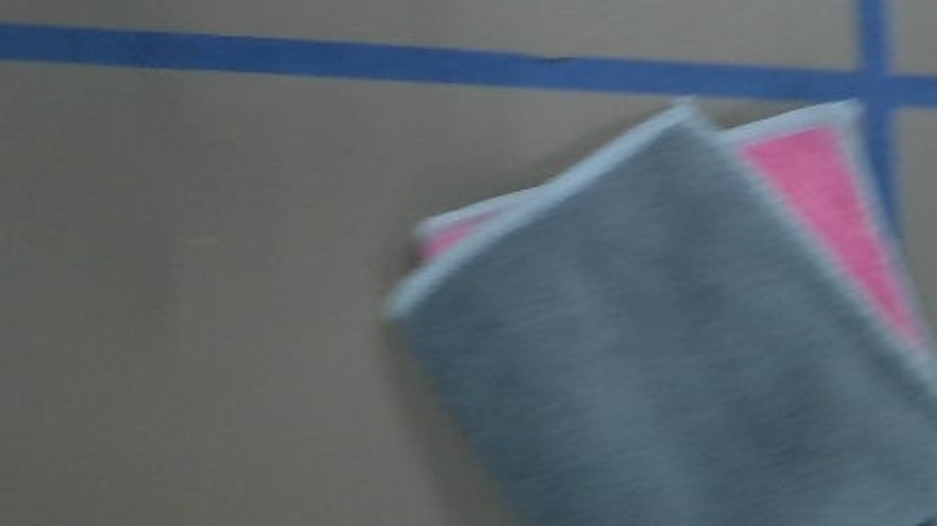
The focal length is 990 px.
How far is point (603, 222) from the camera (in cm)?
27.0
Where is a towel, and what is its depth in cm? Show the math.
Position in the image: (712, 431)
Endpoints: (520, 511), (838, 275)
Size in the image = √((838 − 520)² + (511 − 275)²) = 396 px
Real size ≈ 10.8 cm
Depth = focal length × real size / size in the image = 990 × 10.8 / 396 = 27.0 cm
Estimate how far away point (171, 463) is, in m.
0.26
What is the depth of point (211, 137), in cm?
26.5
